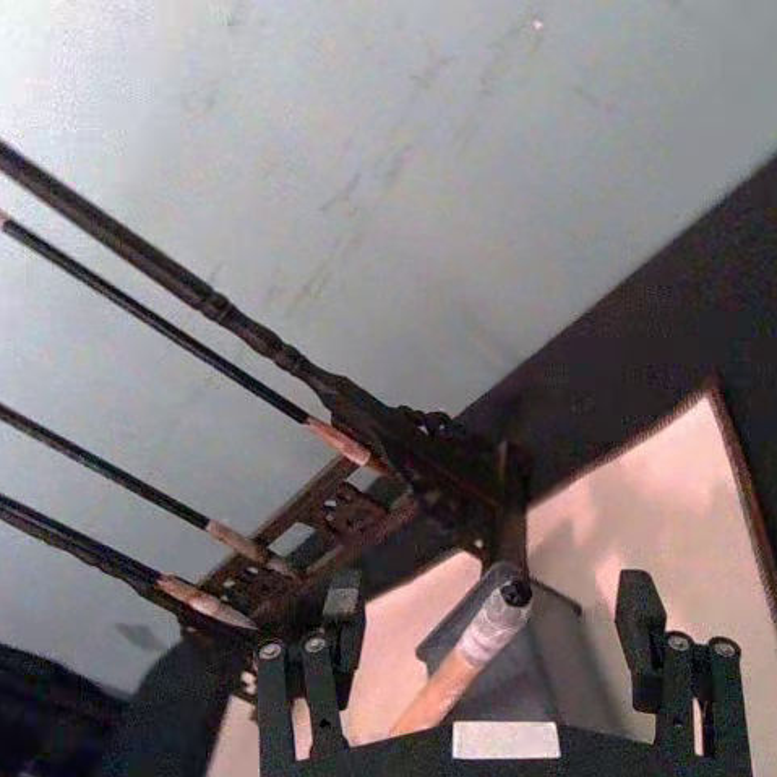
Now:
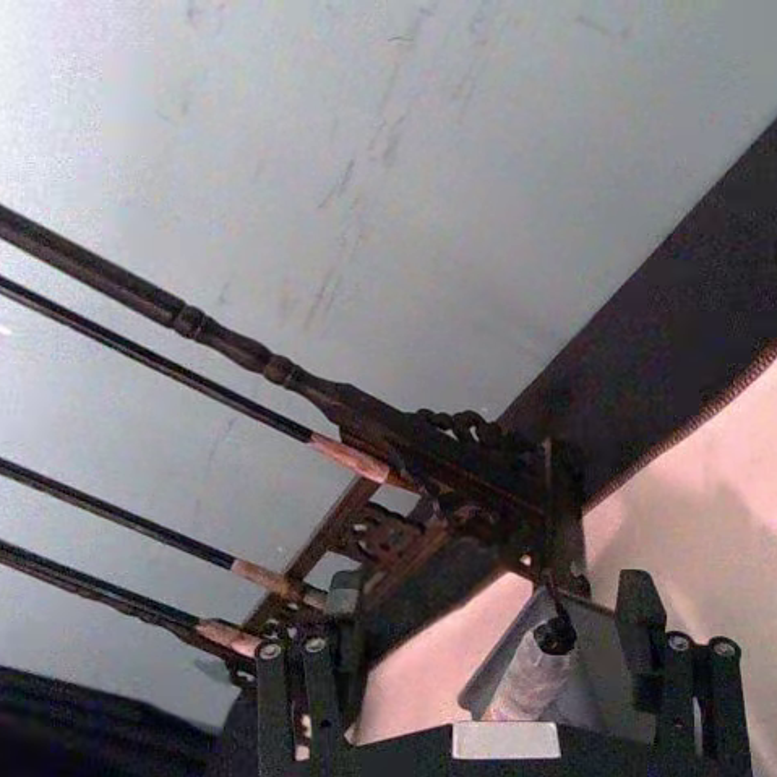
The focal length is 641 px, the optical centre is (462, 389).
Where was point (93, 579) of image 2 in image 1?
[65, 528]
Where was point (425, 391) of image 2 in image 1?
[393, 386]
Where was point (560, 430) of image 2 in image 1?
[513, 436]
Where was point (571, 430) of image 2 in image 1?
[522, 436]
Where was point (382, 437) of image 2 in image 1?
[368, 426]
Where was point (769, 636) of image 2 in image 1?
[671, 613]
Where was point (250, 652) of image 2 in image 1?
[207, 611]
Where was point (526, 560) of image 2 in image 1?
[478, 544]
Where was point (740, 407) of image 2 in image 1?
[669, 435]
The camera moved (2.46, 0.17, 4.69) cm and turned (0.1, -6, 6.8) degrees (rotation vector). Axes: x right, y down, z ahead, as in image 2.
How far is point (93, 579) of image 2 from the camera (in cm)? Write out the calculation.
Match in image 1: (65, 528)
Lens distortion: small
Corrected for the turn = (65, 528) rotated by (-0.1, 6, -6.8) degrees = (170, 561)
Parallax in x = 170 - 93 = 77 px
Pixels from centre = 170 - 462 = -292 px
Depth = (focal length * move right - pixels from centre * move ahead) / parallax = (641 * 2.46 - (-292) * 4.69) / 77 = (1576.86 - (-1369.48)) / 77 = 2946.34 / 77 = 38.3 cm
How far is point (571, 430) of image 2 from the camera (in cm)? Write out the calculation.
Match in image 1: (522, 436)
Lens distortion: small
Corrected for the turn = (522, 436) rotated by (-0.1, 6, -6.8) degrees = (596, 426)
Parallax in x = 596 - 571 = 25 px
Pixels from centre = 596 - 462 = 134 px
Depth = (focal length * move right - pixels from centre * move ahead) / parallax = (641 * 2.46 - 134 * 4.69) / 25 = (1576.86 - 628.46) / 25 = 948.4 / 25 = 37.9 cm
